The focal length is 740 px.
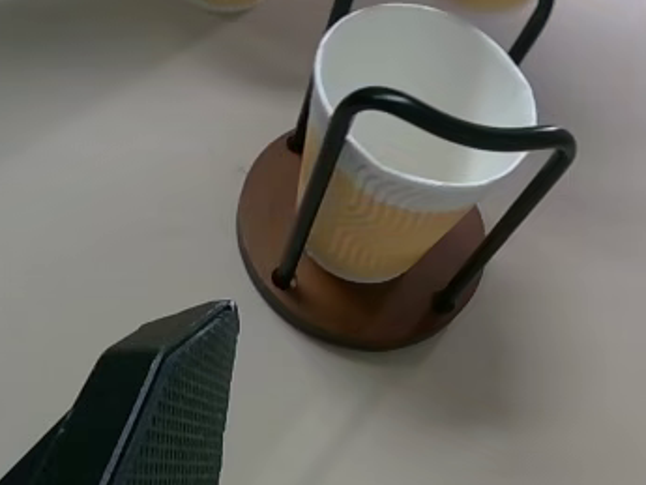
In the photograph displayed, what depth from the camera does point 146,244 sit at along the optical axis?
0.938ft

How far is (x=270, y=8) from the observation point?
35.6 cm

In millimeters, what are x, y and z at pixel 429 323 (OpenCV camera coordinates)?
(41, 31, 280)

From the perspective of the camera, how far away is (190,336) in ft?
0.290

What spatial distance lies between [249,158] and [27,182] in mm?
87

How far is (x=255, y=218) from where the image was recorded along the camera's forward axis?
28.7 cm

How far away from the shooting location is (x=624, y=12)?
0.429 metres

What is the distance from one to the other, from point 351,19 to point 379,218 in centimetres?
6.3

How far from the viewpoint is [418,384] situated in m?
0.284

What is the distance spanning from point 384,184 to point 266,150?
10.2cm

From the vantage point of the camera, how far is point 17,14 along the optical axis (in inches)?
12.64

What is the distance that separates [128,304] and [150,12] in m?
0.142

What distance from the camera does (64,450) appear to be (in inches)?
2.71

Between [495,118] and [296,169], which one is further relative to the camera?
[296,169]

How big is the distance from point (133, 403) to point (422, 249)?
7.57 inches

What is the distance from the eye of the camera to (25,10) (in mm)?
323

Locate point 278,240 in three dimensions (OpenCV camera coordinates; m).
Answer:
(-0.016, -0.001, 0.284)

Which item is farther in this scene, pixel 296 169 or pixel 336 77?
pixel 296 169

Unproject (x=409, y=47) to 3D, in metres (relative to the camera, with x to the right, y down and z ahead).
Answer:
(0.030, -0.067, 0.250)

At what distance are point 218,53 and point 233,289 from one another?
0.380 ft
